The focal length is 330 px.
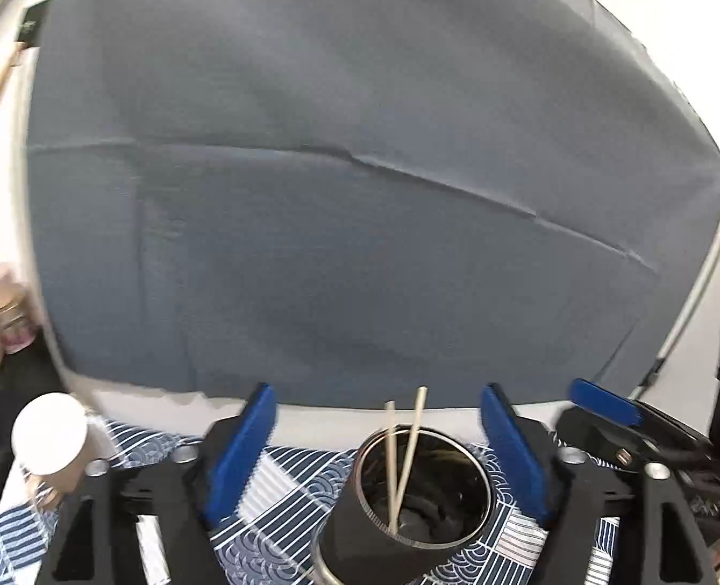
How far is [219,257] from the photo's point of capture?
29.8 cm

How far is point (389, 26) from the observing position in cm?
21.4

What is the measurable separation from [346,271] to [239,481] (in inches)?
10.04

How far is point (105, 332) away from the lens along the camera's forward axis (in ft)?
1.036

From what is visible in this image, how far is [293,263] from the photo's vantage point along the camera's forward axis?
313 millimetres

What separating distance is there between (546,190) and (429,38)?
0.657 ft

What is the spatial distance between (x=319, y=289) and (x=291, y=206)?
0.294ft

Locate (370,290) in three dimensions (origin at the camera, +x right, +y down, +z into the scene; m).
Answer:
(0.011, -0.003, 0.340)

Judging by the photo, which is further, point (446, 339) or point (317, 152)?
point (446, 339)

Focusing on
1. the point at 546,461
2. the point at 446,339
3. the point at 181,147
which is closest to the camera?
the point at 546,461

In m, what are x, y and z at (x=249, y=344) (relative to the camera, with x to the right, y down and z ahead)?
(-0.124, 0.057, 0.355)

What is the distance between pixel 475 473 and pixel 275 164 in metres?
0.296

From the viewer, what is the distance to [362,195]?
28.8 centimetres

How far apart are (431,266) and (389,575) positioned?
0.287 metres

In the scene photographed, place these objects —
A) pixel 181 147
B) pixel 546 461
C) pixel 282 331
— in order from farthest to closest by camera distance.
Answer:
1. pixel 282 331
2. pixel 181 147
3. pixel 546 461

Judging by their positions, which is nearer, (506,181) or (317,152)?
(317,152)

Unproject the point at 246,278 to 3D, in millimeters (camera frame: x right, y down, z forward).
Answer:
(-112, -14, 314)

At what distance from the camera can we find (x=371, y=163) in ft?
0.901

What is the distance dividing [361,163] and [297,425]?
0.325 m

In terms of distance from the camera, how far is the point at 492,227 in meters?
0.322

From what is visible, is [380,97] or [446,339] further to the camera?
[446,339]

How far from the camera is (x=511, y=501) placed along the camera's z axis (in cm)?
33.9

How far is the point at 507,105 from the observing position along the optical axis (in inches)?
10.20
